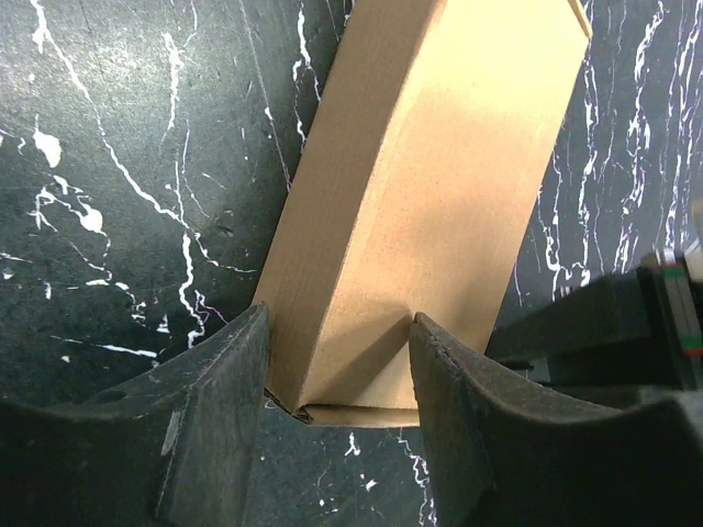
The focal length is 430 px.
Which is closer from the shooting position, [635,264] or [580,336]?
[580,336]

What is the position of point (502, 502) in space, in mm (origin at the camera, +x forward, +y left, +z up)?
(66, -24, -36)

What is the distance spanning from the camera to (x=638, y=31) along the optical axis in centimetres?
33.2

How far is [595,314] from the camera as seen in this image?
149 millimetres

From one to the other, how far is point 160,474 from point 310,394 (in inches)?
2.90

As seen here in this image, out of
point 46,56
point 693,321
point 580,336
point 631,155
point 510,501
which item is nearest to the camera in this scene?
point 510,501

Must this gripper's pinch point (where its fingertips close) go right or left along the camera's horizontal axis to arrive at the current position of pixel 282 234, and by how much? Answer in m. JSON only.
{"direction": "left", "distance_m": 0.020}

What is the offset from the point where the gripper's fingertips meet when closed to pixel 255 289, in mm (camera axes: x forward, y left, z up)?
(17, 32, 10)

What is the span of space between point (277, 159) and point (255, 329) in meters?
0.07

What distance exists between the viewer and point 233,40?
141 millimetres

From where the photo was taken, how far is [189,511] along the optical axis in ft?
0.25

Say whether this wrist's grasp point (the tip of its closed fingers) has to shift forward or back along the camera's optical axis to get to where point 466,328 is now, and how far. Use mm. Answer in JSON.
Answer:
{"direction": "forward", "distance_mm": 21}

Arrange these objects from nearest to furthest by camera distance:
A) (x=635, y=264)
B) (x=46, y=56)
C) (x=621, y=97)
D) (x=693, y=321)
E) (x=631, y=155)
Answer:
(x=46, y=56)
(x=693, y=321)
(x=621, y=97)
(x=631, y=155)
(x=635, y=264)

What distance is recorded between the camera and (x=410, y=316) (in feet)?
0.49

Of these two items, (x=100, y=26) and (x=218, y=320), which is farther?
(x=218, y=320)

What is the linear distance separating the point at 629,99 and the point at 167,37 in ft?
1.21

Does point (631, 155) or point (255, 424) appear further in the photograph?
point (631, 155)

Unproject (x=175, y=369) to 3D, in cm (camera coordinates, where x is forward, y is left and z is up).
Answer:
(9.1, 3.6, -2.2)

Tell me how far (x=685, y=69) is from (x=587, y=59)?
0.21m

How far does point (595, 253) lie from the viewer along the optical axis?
369mm

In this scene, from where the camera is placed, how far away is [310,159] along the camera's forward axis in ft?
0.50

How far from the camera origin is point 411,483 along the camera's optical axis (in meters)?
0.26

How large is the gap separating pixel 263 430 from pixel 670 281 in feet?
0.53

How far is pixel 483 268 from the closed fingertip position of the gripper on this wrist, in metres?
0.06

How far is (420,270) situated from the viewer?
0.15 metres

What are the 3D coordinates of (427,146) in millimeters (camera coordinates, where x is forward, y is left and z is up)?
(136, -27, 38)

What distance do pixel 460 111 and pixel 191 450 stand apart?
4.91 inches
